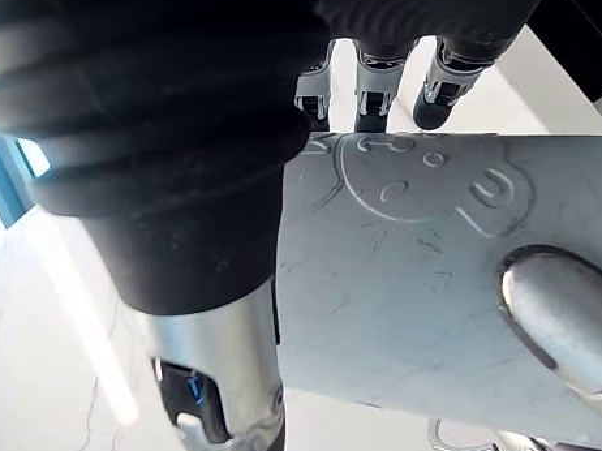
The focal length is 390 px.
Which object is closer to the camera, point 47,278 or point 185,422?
point 185,422

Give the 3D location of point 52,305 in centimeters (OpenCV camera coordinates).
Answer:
(-43.1, 13.9, 65.1)

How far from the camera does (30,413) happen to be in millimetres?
661

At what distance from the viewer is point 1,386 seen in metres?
0.674

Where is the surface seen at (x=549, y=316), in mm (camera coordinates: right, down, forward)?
(51, 19, 87)

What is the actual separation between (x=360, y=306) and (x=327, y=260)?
0.048ft

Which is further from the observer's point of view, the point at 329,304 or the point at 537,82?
the point at 537,82

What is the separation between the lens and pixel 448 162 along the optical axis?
10.3 cm

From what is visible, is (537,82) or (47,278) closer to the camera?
(537,82)

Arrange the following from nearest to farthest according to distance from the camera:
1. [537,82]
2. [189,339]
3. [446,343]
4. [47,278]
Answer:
1. [189,339]
2. [446,343]
3. [537,82]
4. [47,278]

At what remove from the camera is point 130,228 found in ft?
0.193

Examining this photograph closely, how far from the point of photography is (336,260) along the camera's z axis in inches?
4.03

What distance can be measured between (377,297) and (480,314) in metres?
0.023

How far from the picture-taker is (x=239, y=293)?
0.070m

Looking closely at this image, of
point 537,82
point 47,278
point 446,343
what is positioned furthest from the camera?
point 47,278

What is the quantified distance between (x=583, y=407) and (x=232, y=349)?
8.5 cm

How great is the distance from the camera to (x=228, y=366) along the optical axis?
2.89 inches

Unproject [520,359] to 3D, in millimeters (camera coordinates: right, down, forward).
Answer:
(51, 32, 98)

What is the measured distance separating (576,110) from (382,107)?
288 mm

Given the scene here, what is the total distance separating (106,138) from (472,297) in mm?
86

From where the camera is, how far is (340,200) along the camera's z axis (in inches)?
4.08

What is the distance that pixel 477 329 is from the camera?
98 mm

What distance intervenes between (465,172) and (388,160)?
0.019 metres
